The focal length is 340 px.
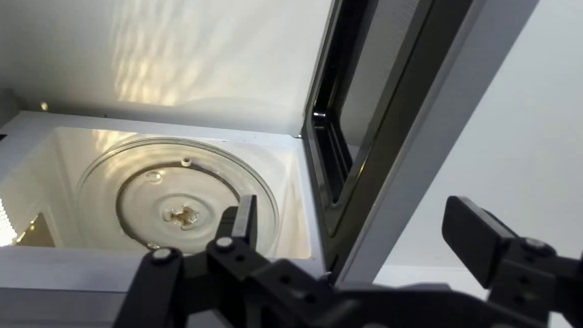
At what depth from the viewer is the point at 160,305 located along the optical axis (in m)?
0.085

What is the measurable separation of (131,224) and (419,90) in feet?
1.450

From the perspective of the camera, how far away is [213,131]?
42.8cm

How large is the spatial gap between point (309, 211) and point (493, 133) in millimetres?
320

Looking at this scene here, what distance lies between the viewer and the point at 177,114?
434 mm

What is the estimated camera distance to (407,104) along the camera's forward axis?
17.8 cm

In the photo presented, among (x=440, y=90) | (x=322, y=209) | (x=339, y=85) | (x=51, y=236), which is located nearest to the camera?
(x=440, y=90)

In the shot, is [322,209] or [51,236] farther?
[51,236]

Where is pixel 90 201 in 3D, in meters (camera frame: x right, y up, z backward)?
(-0.264, -0.050, -0.443)

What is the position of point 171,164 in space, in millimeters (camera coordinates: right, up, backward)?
(-150, -1, -425)

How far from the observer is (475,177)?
530mm

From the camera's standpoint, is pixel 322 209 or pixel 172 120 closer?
pixel 322 209

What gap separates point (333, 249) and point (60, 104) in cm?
37.7

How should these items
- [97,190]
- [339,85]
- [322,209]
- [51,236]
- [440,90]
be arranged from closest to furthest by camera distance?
[440,90]
[322,209]
[339,85]
[51,236]
[97,190]

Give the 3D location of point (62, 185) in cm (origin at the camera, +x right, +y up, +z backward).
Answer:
(-28.0, -2.6, -41.2)

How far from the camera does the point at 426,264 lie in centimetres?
64.5

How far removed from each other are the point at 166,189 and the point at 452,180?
417mm

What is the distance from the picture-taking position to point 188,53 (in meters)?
0.391

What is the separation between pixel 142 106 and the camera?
42.4 centimetres

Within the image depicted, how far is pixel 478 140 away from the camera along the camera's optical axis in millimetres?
492

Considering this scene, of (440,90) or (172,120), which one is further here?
(172,120)

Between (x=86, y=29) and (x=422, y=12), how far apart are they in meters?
0.353

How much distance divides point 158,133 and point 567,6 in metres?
0.488
